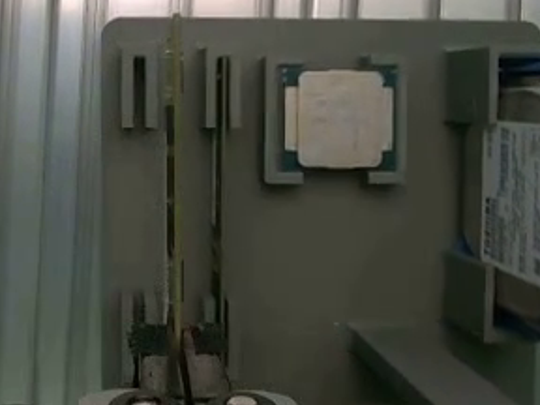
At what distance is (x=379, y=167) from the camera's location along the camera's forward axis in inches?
13.64

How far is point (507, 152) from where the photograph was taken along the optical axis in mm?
322

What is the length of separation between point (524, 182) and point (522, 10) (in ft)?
0.344

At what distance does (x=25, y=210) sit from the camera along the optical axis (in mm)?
333

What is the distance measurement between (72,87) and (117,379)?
0.135 m

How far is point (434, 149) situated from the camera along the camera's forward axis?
0.361 meters

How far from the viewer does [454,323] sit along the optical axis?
14.33 inches

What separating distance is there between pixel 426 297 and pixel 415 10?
135mm

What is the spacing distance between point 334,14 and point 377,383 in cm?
17.5

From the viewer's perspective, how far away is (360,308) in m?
0.364

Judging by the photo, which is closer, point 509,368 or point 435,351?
point 435,351

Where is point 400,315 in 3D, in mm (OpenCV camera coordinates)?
(59, 52, 369)

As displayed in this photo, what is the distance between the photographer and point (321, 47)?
13.54 inches

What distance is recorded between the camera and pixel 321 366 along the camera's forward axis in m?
0.363

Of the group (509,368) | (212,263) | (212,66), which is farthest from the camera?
(509,368)

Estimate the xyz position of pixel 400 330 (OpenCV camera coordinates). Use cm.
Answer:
(5.8, 5.8, 36.7)

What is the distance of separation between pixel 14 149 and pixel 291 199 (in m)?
0.130

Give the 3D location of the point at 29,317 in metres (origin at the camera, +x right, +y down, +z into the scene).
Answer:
(-0.112, 0.054, 0.339)

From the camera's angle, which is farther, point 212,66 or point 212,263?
point 212,263

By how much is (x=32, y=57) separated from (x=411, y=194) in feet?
0.614

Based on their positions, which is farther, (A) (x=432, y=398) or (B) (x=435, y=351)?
(B) (x=435, y=351)

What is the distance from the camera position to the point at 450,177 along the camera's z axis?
365 mm

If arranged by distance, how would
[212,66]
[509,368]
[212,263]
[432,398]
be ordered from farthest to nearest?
[509,368], [212,263], [212,66], [432,398]
